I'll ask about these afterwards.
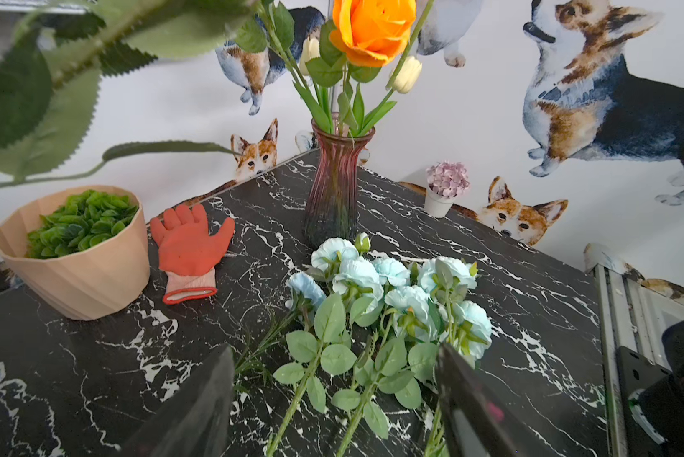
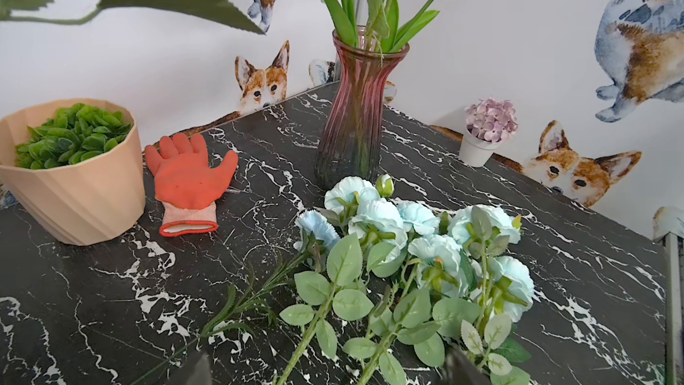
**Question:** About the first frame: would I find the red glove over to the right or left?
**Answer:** left

